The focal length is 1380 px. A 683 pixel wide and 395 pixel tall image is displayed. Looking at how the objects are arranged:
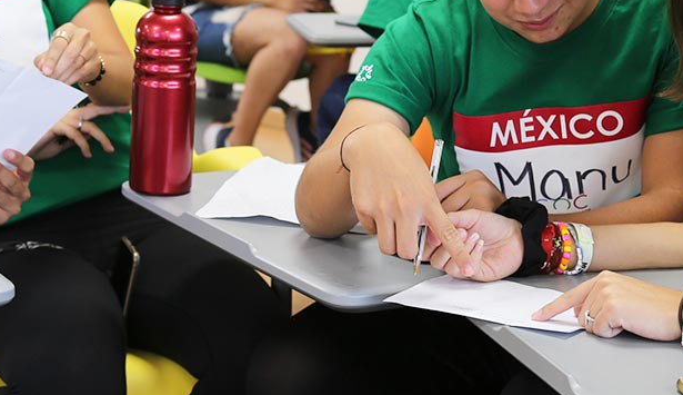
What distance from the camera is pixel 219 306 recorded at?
1898 millimetres

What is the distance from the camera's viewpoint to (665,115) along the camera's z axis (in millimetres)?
1731

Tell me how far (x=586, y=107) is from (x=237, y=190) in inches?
18.1

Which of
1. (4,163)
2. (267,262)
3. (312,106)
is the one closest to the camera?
(267,262)

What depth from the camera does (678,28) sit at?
1599mm

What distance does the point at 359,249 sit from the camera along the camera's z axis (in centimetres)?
161

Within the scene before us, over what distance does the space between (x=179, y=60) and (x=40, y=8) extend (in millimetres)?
468

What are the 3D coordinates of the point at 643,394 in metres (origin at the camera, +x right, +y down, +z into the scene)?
(0.26, 0.17, 1.20)

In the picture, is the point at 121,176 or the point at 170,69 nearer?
the point at 170,69

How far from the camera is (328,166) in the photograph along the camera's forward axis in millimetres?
1627

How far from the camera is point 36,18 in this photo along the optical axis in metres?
2.12

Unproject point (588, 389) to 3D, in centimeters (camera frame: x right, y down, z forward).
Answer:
(21, 16, 119)

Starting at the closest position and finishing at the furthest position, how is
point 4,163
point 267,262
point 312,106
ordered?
point 267,262 < point 4,163 < point 312,106

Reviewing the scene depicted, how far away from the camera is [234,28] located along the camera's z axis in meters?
3.94

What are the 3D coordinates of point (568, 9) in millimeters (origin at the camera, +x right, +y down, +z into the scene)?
(277, -230, 1691)

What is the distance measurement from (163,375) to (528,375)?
0.57 meters

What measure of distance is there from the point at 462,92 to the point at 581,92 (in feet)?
0.50

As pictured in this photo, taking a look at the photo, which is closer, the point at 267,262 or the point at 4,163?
the point at 267,262

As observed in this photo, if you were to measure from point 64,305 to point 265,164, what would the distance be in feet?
1.12

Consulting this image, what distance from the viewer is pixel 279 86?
13.1 feet

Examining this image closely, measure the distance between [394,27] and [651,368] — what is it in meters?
0.68

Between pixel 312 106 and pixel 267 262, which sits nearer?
pixel 267 262

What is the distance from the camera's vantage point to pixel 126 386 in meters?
1.82
